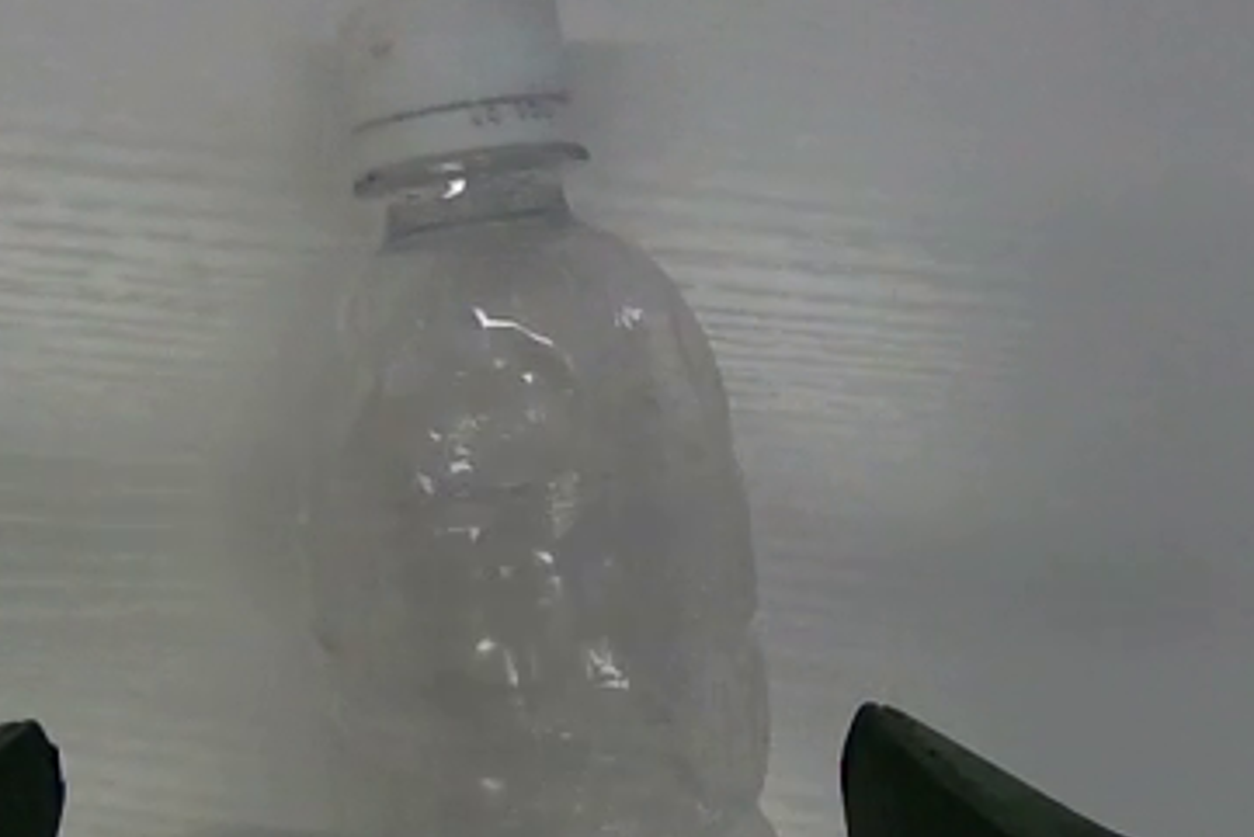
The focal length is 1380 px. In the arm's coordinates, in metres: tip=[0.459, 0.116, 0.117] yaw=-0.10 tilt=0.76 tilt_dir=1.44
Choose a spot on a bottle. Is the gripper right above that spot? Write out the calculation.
Bottle: at (526, 498)
Going straight down, the gripper lands at: (450, 657)
Offset right in the image ≈ 0.011 m
Offset up in the image ≈ 0.023 m
Image right, in the arm's axes = (cos(yaw), sin(yaw)) = (cos(-0.10), sin(-0.10)) = (0.995, -0.100)
Image up, in the arm's axes = (-sin(yaw), cos(yaw)) = (0.100, 0.995)
Move = offset right × image right + offset up × image up = 0.011 × (0.995, -0.100) + 0.023 × (0.100, 0.995) = (0.013, 0.022) m
New position = tip + move = (0.459, 0.116) + (0.013, 0.022) = (0.472, 0.138) m
Distance to move = √(0.013² + 0.022²) = 0.026 m
Lined up (within 0.02 m)? 0.026 ≥ 0.02, so no
